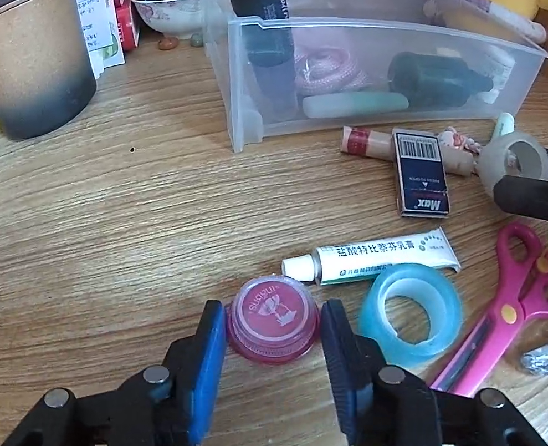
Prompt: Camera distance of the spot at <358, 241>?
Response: The spot at <358, 241> appears at a camera distance of 6.2 in.

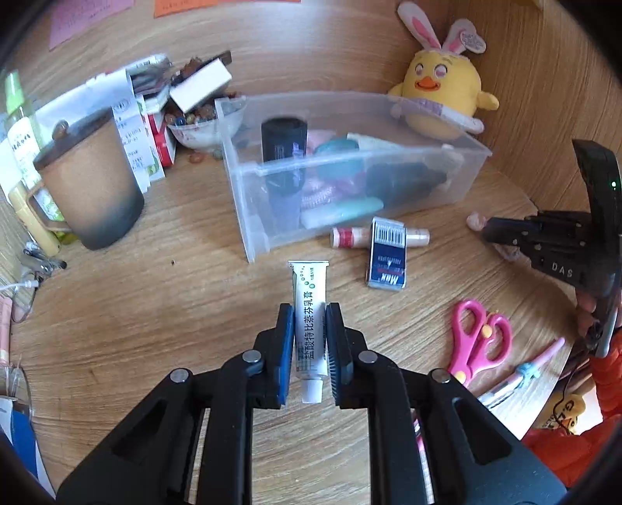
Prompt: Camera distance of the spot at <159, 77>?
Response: The spot at <159, 77> appears at a camera distance of 6.6 in.

